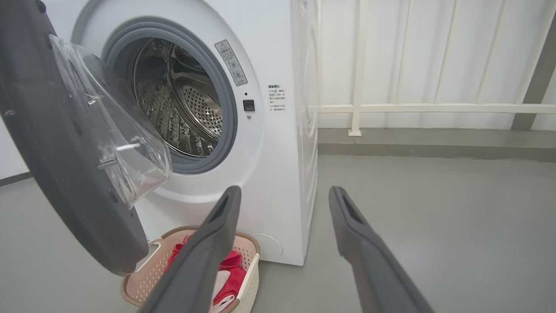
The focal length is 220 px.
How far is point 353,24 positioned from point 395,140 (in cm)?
64.1

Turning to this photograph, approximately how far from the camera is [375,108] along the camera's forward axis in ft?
4.14

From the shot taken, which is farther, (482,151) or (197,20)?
(482,151)

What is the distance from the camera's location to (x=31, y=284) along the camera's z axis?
2.113 feet

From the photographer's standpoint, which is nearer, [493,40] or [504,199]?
[504,199]

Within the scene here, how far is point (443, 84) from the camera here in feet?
4.00

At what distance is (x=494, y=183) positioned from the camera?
35.66 inches

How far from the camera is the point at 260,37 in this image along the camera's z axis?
379mm

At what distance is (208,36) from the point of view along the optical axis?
0.41 m

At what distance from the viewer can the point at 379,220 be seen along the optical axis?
30.76 inches

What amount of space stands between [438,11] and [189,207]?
1.41 meters

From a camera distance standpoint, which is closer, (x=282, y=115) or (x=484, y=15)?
(x=282, y=115)

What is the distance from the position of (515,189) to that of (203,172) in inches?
47.23

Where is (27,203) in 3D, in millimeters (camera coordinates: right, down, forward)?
(-1363, 251, 1128)

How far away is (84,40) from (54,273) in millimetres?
753

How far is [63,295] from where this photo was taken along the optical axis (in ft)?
1.98

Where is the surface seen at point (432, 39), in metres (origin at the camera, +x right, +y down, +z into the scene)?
(0.779, -0.592, 1.145)

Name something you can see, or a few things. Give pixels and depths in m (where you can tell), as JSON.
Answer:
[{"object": "steel drum", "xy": [182, 107]}, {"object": "basket", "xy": [249, 283], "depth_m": 0.451}, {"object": "white railing", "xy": [418, 107], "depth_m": 1.211}, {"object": "door", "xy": [47, 152]}]
